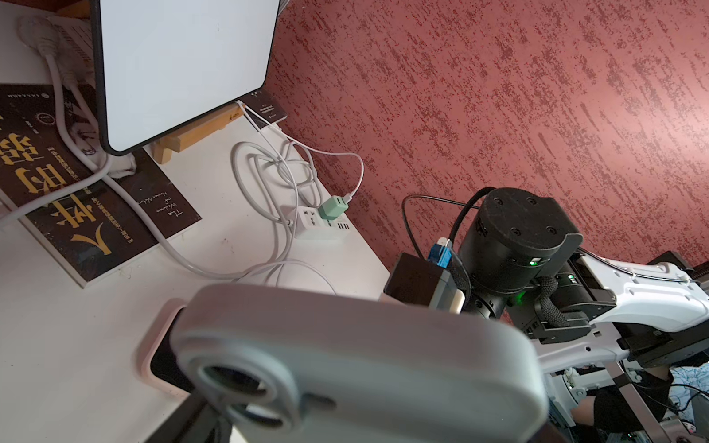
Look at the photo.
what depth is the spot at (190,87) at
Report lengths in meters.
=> About 0.381 m
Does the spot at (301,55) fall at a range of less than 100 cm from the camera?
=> Yes
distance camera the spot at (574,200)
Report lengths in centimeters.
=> About 66.2 cm
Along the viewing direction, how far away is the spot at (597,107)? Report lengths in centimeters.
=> About 59.0 cm
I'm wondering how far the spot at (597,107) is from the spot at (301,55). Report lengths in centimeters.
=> About 65.0 cm
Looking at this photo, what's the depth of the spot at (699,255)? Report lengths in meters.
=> About 0.635 m
